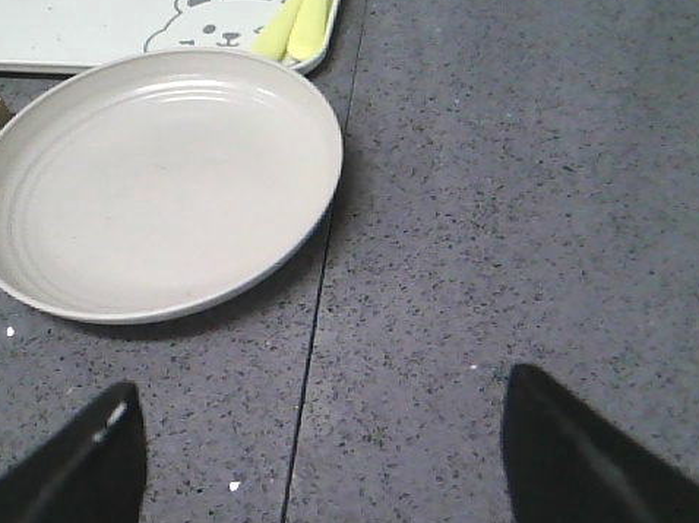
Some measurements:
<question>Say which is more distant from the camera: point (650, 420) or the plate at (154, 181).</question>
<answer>The plate at (154, 181).</answer>
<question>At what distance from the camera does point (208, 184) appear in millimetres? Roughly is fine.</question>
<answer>397 mm.</answer>
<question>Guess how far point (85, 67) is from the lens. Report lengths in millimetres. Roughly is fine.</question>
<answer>458 mm.</answer>
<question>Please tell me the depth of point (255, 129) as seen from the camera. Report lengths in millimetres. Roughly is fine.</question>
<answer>418 mm.</answer>
